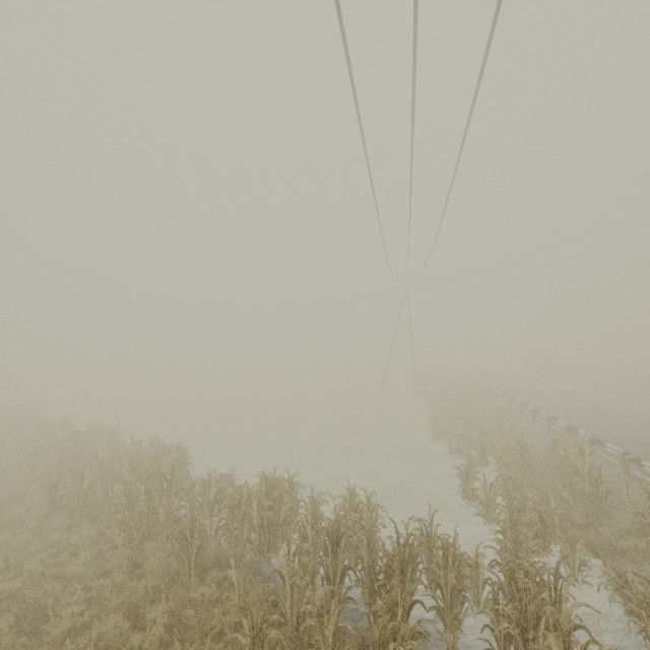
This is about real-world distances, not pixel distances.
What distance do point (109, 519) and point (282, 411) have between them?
2038 centimetres

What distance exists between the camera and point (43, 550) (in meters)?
8.59

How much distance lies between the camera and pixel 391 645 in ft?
13.4

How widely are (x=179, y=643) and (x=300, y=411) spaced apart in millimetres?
23940

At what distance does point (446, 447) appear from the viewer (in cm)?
1845

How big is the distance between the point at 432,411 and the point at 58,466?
23035 mm

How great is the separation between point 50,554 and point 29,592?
1.72 metres

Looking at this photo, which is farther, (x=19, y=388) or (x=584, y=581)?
(x=19, y=388)

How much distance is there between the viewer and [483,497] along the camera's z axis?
9.85 meters

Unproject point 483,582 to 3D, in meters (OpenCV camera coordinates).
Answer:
(3.28, 5.32, 6.71)

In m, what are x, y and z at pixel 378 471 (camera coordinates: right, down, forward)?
(2.54, 6.98, 15.46)

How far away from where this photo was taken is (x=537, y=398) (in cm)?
2570

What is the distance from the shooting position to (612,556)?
25.8 ft

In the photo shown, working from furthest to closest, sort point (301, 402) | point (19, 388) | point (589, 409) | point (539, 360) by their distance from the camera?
point (19, 388)
point (539, 360)
point (301, 402)
point (589, 409)

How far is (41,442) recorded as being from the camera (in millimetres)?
15930

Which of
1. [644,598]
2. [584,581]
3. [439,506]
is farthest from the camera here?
[439,506]

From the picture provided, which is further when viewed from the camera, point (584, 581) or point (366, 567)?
point (584, 581)

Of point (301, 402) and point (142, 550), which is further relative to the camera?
point (301, 402)

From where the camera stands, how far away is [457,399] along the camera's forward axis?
23297mm
